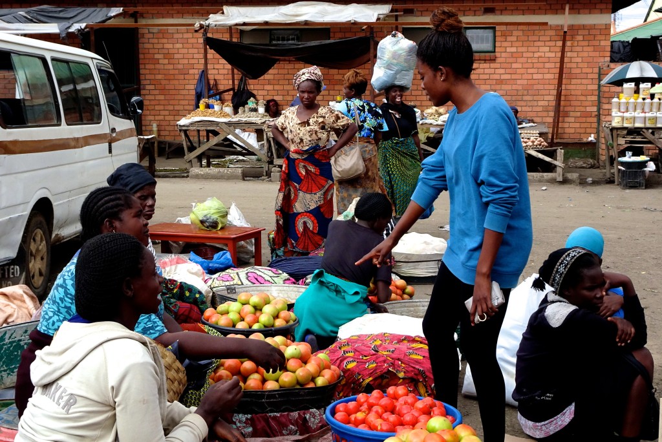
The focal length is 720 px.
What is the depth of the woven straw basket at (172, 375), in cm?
277.2
